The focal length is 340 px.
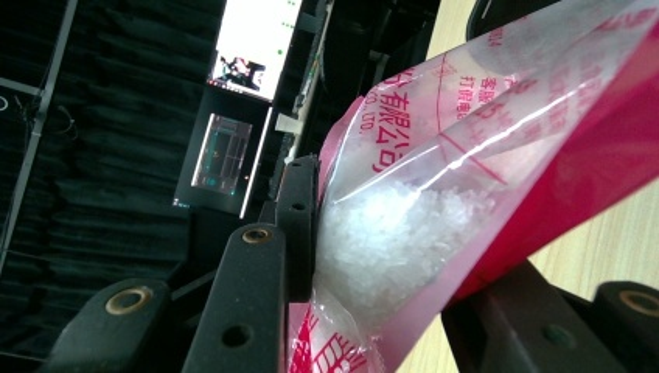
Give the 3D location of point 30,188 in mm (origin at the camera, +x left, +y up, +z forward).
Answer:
(1726, -12, 1932)

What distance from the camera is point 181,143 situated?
6.569 feet

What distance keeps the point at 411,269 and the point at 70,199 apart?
2435 mm

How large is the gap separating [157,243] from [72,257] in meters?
0.49

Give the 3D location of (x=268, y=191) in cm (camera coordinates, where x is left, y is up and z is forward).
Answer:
(31.4, -2.7, 173.7)

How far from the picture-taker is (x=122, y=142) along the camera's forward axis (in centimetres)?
197.0

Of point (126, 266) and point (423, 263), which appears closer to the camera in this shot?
point (423, 263)

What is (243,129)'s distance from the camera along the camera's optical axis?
1.68 m

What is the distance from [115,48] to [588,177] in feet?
7.88

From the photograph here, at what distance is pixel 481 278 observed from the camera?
0.07 metres

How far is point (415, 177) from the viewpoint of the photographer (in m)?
0.07

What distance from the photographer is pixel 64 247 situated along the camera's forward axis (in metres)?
1.97

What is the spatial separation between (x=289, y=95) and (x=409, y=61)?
2.054 feet

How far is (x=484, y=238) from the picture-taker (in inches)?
2.44

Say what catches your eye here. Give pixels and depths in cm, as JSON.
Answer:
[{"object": "lit monitor", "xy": [251, 47], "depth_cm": 165.2}, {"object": "bag", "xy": [468, 140], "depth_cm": 6.7}]

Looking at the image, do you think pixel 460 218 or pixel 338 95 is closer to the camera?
pixel 460 218

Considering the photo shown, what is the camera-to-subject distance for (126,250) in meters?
2.00
